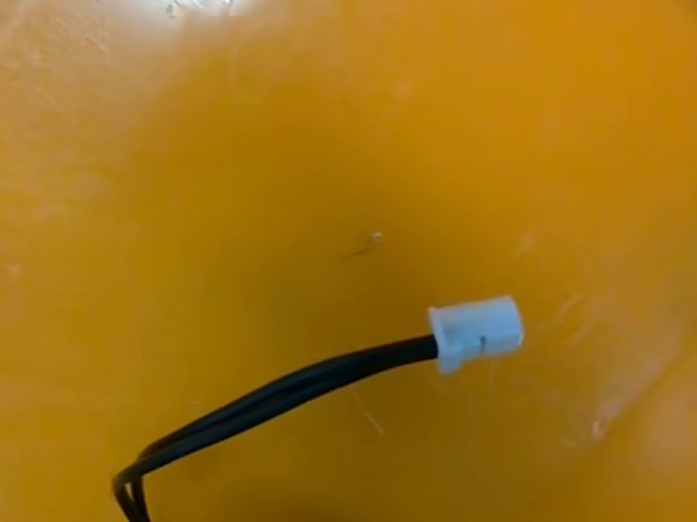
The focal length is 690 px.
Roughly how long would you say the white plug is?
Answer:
approximately 0.5in
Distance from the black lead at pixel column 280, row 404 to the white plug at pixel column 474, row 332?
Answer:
approximately 1.2in
